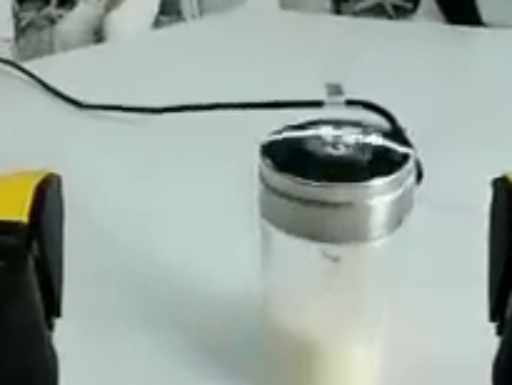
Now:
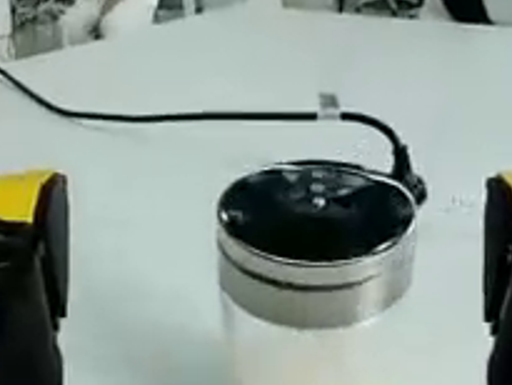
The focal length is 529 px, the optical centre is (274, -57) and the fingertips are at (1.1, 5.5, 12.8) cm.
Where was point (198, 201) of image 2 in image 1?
[217, 181]
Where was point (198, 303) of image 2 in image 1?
[214, 272]
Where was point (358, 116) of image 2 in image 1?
[362, 102]
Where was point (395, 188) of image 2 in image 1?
[400, 151]
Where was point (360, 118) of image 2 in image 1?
[364, 104]
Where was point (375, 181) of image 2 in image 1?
[383, 144]
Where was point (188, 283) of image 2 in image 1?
[206, 258]
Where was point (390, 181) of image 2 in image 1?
[396, 147]
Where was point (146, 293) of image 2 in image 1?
[174, 261]
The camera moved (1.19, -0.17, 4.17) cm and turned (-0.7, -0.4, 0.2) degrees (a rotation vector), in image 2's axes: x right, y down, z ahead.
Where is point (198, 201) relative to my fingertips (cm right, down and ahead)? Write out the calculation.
In image 1: (217, 181)
Lens distortion: too large to triangulate
Depth ≈ 33.0 cm
Right of the camera ≈ -5.2 cm
Down from the camera ≈ 17.7 cm
From the fingertips = (right, down, depth) − fingertips = (-5.2, 17.7, 33.0) − (1.1, 5.5, 12.8) = (-6.3, 12.2, 20.2) cm
If I closed now, would that point be between the fingertips? no
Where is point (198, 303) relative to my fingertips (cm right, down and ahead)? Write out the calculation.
In image 1: (214, 272)
Lens distortion: too large to triangulate
Depth ≈ 22.3 cm
Right of the camera ≈ -3.9 cm
Down from the camera ≈ 18.5 cm
From the fingertips = (right, down, depth) − fingertips = (-3.9, 18.5, 22.3) − (1.1, 5.5, 12.8) = (-5.0, 13.0, 9.5) cm
If I closed now, would that point be between the fingertips? no
